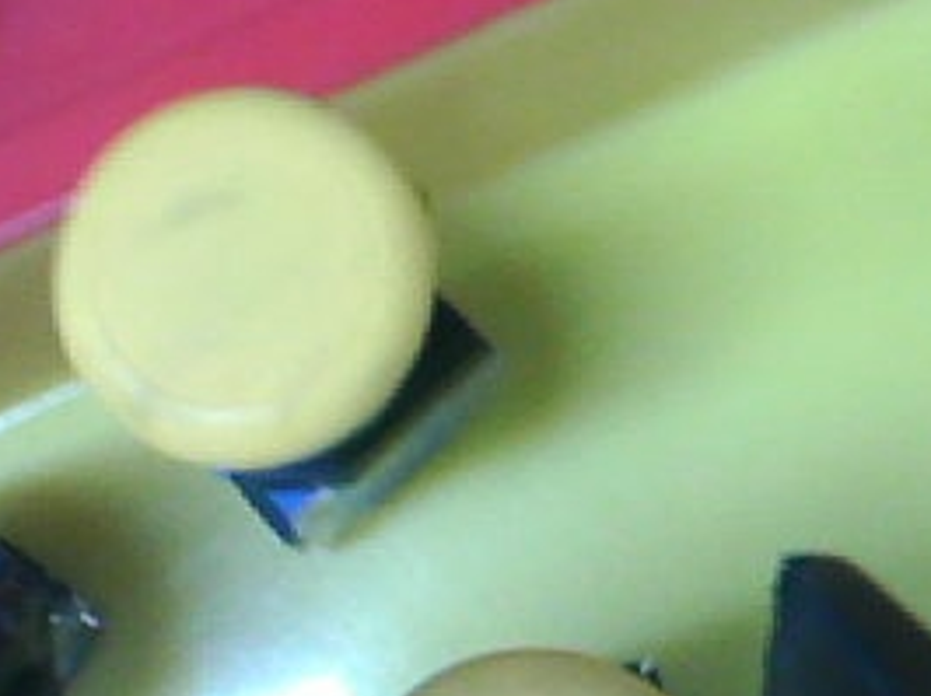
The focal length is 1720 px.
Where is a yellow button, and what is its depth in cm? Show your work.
Position in the image: (246, 257)
Endpoints: (111, 144), (375, 408)
Apparent size = √((375 − 111)² + (408 − 144)²) = 373 px
True size ≈ 3.8 cm
Distance from the camera = focal length × true size / apparent size = 1720 × 3.8 / 373 = 17.5 cm
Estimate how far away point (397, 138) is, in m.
0.237
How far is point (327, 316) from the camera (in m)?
0.169
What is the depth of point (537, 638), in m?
0.232
